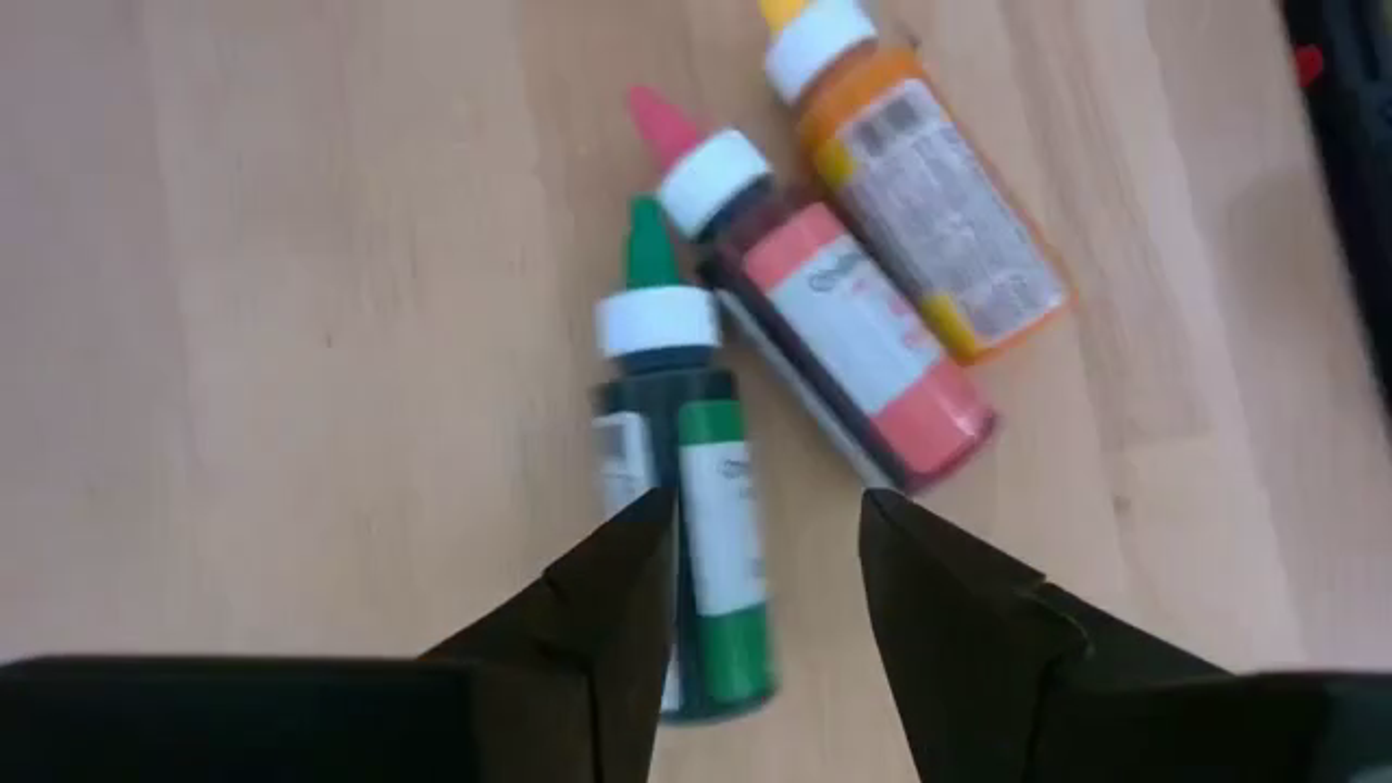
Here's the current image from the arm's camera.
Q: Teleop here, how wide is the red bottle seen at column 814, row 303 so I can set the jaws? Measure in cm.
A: 3.4
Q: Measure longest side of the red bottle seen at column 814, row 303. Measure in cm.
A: 12.5
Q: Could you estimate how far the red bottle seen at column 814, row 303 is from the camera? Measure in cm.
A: 16.2
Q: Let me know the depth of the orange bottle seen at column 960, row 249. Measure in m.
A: 0.170
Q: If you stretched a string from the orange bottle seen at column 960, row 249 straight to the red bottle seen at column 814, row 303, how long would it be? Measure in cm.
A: 4.0
